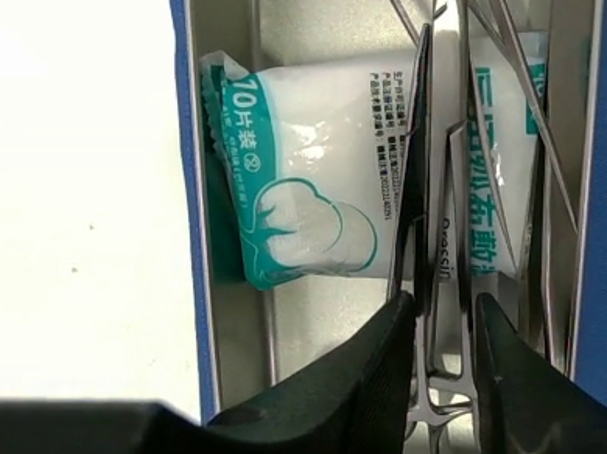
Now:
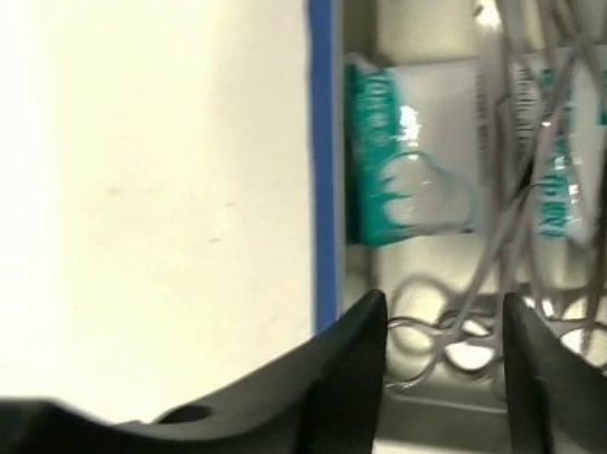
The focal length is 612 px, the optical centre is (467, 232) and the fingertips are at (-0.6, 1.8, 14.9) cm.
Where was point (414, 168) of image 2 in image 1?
[298, 198]
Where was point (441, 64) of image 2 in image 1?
[328, 64]
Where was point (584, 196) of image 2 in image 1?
[510, 222]
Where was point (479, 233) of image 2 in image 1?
[384, 272]
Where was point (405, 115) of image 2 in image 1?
[283, 133]
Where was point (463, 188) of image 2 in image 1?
[361, 221]
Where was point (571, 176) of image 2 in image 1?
[496, 199]
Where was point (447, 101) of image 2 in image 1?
[336, 113]
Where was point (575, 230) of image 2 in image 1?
[503, 263]
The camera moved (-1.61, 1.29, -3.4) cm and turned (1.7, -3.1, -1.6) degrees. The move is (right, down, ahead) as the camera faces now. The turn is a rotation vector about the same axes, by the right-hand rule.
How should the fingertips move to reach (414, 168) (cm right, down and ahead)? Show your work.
In image 1: (298, 198)
Lens distortion: small
Corrected for the turn = (298, 198) rotated by (-1.7, 3.1, 1.6) degrees = (334, 212)
Shift in x = 334 - 414 = -80 px
Pixels from centre = 334 - 467 = -133 px
Depth = (focal length * move right - pixels from centre * move ahead) / shift = (612 * (-1.61) - (-133) * (-3.4)) / (-80) = (-985.32 - 452.2) / (-80) = -1437.52 / (-80) = 18.0 cm
Right of the camera = (x - centre x) * depth / focal length = (414 - 467) * 18.0 / 612 = -1.6 cm
Down from the camera = (y - centre y) * depth / focal length = (168 - 232) * 18.0 / 612 = -1.9 cm
From the fingertips = (right, down, depth) - fingertips = (-1.6, -1.9, 18.0) - (-0.6, 1.8, 14.9) = (-1.0, -3.7, 3.1) cm
Between the fingers? no
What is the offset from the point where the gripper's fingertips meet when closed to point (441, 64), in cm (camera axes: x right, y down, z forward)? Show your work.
In image 1: (328, 64)
Lens distortion: small
Corrected for the turn = (328, 64) rotated by (-1.7, 3.1, 1.6) degrees = (368, 82)
Shift in x = 368 - 441 = -73 px
Pixels from centre = 368 - 467 = -99 px
Depth = (focal length * move right - pixels from centre * move ahead) / shift = (612 * (-1.61) - (-99) * (-3.4)) / (-73) = (-985.32 - 336.6) / (-73) = -1321.92 / (-73) = 18.1 cm
Right of the camera = (x - centre x) * depth / focal length = (441 - 467) * 18.1 / 612 = -0.8 cm
Down from the camera = (y - centre y) * depth / focal length = (64 - 232) * 18.1 / 612 = -5.0 cm
From the fingertips = (right, down, depth) - fingertips = (-0.8, -5.0, 18.1) - (-0.6, 1.8, 14.9) = (-0.2, -6.8, 3.2) cm
Between the fingers? no
